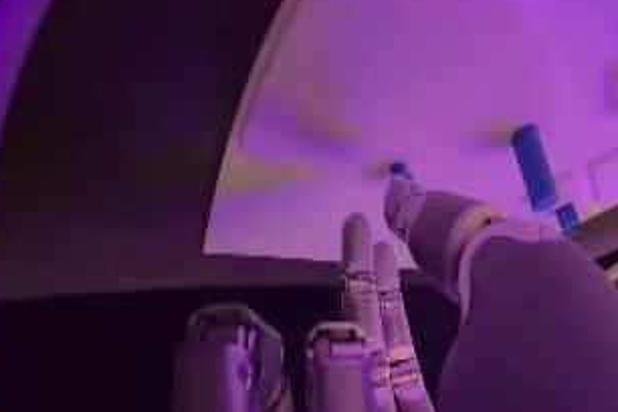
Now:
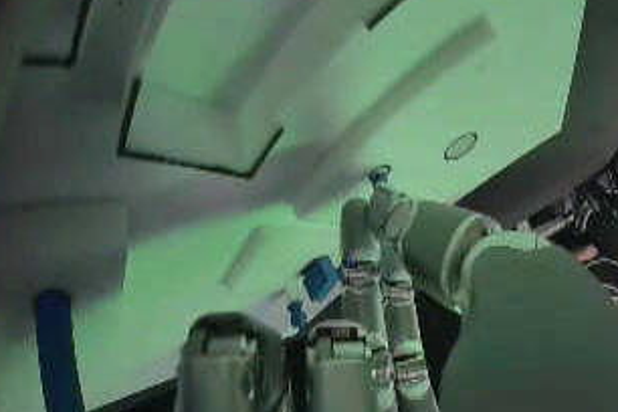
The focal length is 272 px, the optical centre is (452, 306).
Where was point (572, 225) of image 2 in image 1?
out of view
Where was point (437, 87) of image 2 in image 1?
out of view
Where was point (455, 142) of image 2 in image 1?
out of view
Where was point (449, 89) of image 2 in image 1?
out of view
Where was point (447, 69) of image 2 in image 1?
out of view
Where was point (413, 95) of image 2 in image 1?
out of view
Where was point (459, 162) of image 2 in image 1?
out of view
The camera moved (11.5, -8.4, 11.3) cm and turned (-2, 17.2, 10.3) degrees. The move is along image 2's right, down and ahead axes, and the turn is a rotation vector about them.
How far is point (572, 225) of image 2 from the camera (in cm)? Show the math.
Match in image 1: out of view, so can't triangulate
Depth ≈ 143.7 cm
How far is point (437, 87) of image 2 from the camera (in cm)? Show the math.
Match in image 1: out of view, so can't triangulate
Depth ≈ 10.2 cm
